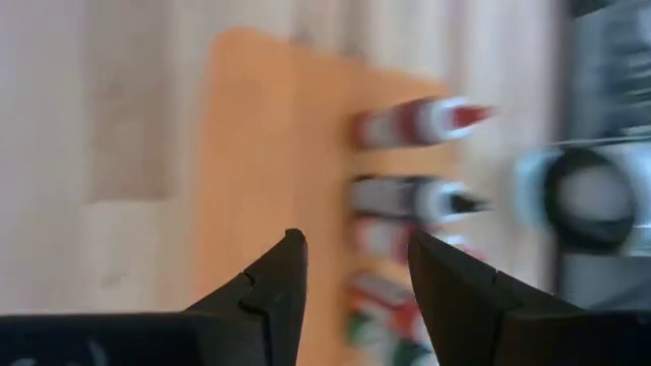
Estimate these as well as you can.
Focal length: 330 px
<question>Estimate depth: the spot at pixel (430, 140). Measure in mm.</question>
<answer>222 mm</answer>
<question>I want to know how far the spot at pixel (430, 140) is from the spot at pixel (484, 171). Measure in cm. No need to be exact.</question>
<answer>21 cm</answer>
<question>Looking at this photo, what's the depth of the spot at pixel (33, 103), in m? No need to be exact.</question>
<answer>0.18 m</answer>
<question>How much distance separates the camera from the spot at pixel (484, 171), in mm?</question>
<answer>394 mm</answer>
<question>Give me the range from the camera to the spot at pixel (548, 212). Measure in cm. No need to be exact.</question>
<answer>36 cm</answer>
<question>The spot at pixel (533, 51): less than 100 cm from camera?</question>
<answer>Yep</answer>
